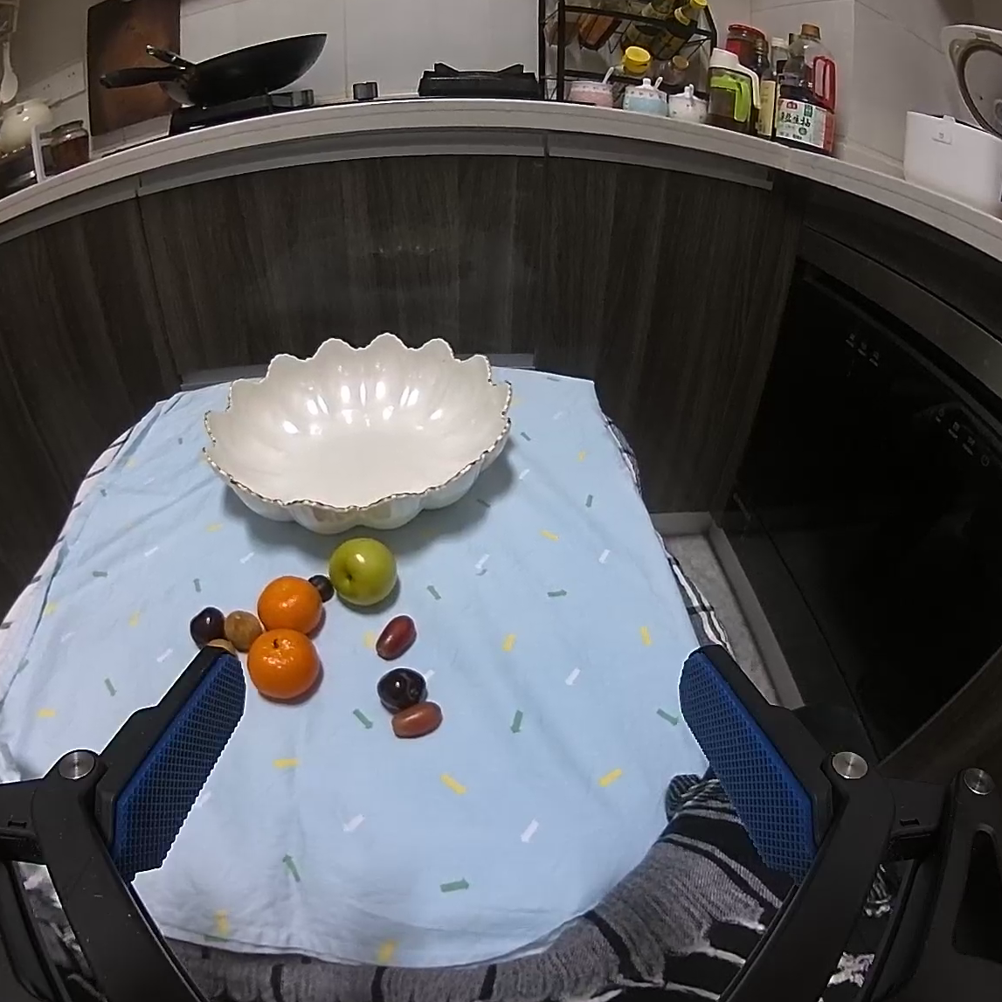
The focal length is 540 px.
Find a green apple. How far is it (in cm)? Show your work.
Location: (363, 564)
Opposite edges: (328, 571), (396, 571)
Size in the image = 396 - 328 = 68 px
Real size ~ 4.8 cm
Depth = focal length * real size / size in the image = 540 * 4.8 / 68 = 38.1 cm
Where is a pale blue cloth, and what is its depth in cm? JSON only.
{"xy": [329, 837], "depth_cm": 24.8}
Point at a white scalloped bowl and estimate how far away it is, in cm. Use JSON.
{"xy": [344, 438], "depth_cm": 54.8}
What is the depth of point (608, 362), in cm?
82.4
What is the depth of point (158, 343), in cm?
75.9
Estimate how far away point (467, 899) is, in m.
0.223
